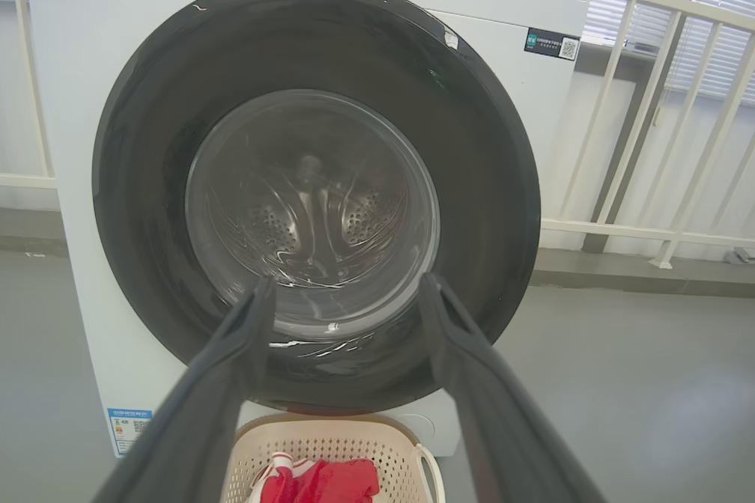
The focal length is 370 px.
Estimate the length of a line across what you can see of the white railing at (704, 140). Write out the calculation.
Actual span ≈ 92.0 cm
Edge pixels: (676, 250), (737, 14)
Apparent span = √((737 - 676)² + (250 - 14)²) = 244 px
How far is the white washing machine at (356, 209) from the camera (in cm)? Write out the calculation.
Actual span ≈ 54.2 cm
Edge pixels: (61, 209), (538, 209)
Apparent span = 538 - 61 = 477 px
Depth = focal length × actual span / apparent span = 370 × 54.2 / 477 = 42.0 cm
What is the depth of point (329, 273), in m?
0.523
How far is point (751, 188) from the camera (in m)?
1.450
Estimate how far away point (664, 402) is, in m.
0.851
